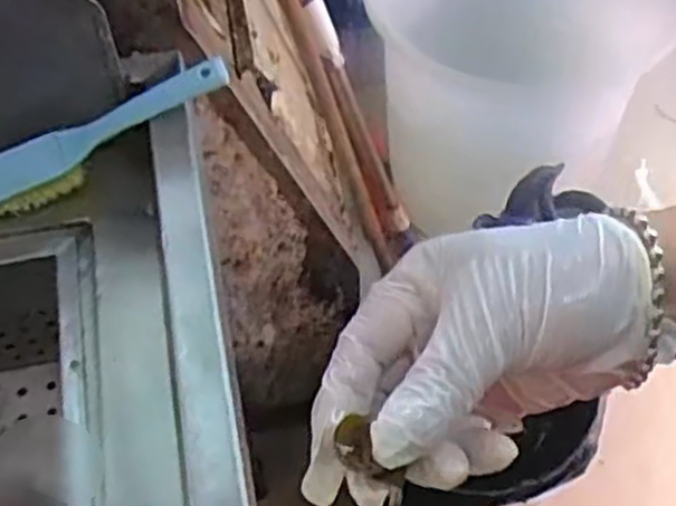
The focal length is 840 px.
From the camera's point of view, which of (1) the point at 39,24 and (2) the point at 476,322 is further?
(1) the point at 39,24

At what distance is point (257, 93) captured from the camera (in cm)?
82.3

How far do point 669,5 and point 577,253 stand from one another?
1.569 metres

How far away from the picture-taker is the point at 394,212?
1.398m

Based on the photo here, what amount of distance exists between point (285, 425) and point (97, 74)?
737 mm

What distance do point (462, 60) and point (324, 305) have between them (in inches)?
28.61

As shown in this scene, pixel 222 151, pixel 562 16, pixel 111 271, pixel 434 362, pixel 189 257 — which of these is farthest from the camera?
pixel 562 16

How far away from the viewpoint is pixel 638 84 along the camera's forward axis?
65.59 inches

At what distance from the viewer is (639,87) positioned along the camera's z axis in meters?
1.674

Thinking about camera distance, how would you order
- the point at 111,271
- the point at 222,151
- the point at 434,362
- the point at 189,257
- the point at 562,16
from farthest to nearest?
the point at 562,16, the point at 222,151, the point at 111,271, the point at 189,257, the point at 434,362

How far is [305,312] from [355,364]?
2.358 feet

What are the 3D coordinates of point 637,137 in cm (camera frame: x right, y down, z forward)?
(59.9, -23.0, 167.9)

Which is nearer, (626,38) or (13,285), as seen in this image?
(13,285)

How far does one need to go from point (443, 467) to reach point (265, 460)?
1.027 meters

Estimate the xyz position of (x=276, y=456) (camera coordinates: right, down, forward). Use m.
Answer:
(-0.092, 0.304, 1.267)

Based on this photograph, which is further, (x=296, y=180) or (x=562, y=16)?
(x=562, y=16)

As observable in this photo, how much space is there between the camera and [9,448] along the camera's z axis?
70.8 cm

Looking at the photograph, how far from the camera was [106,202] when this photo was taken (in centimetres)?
67.9

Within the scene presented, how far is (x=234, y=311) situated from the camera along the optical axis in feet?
3.203

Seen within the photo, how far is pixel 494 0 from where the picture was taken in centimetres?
150.6

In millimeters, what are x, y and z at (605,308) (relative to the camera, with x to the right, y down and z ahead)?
(87, 18, 274)

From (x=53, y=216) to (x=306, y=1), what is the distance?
54.3 centimetres

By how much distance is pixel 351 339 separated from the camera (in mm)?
293
